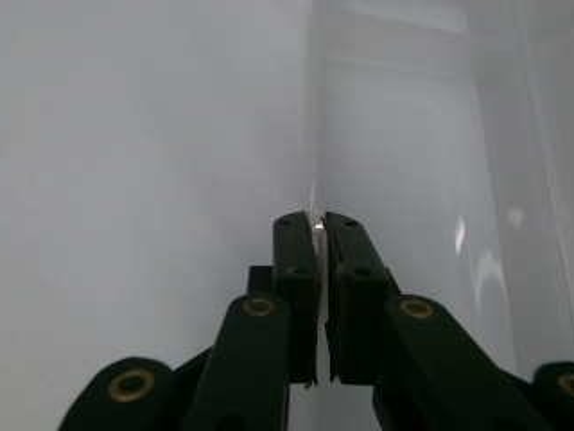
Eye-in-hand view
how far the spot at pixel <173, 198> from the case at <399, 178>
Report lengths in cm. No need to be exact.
7 cm
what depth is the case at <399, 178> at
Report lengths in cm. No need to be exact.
11 cm
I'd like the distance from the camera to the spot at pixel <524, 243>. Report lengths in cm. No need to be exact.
10 cm
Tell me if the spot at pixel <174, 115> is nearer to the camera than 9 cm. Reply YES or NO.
NO
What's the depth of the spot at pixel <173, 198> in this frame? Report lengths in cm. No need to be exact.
12 cm
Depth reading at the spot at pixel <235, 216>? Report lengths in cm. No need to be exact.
12 cm
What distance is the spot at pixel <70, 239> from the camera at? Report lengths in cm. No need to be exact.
12 cm
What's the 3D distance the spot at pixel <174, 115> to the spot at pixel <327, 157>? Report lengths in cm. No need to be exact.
6 cm
